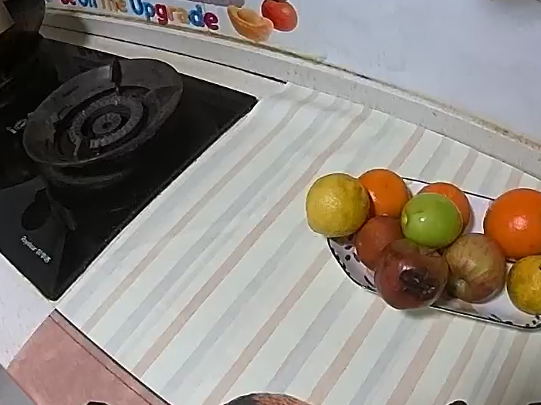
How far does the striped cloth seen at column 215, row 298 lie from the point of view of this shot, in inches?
~19.2 inches
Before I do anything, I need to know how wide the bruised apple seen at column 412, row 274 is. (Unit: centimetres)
~6.1 centimetres
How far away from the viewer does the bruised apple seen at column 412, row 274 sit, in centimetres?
~39.5 centimetres
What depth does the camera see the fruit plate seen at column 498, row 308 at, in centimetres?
~45.6 centimetres
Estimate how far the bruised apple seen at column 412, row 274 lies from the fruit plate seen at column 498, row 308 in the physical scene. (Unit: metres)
~0.126 metres
